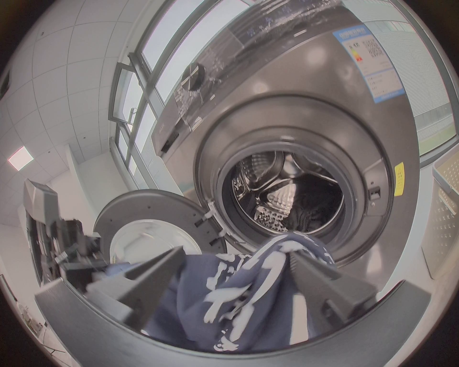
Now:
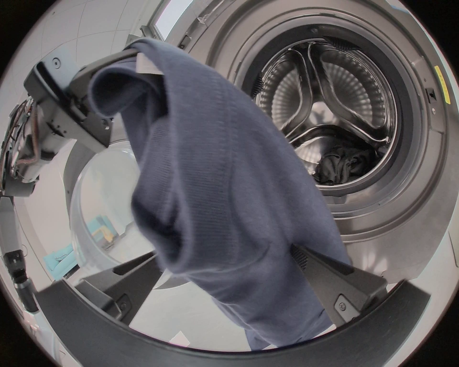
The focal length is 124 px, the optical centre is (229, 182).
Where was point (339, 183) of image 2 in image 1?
[300, 231]
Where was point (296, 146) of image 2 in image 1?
[273, 190]
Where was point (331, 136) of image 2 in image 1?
[300, 183]
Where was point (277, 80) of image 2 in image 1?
hidden
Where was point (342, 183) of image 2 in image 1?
[302, 232]
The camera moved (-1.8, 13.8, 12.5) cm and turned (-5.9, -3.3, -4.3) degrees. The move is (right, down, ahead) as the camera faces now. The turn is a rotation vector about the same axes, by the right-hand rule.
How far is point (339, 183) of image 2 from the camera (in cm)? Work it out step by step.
Match in image 1: (300, 231)
Lens distortion: too large to triangulate
Depth ≈ 21.9 cm
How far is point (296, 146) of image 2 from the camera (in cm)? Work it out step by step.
Match in image 1: (273, 190)
Lens distortion: too large to triangulate
Depth ≈ 44.0 cm
